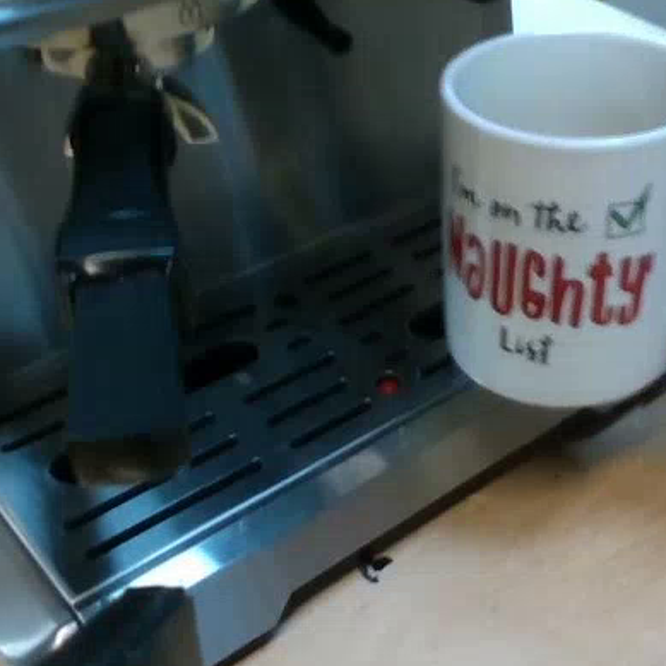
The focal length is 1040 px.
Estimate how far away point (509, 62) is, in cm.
33.3
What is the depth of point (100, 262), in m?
0.21
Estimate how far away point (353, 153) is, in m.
0.45
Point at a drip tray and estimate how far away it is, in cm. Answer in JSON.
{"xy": [247, 442], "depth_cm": 37.1}
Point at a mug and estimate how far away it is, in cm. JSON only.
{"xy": [572, 220], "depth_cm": 28.8}
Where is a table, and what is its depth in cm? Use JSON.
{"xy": [641, 562], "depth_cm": 40.9}
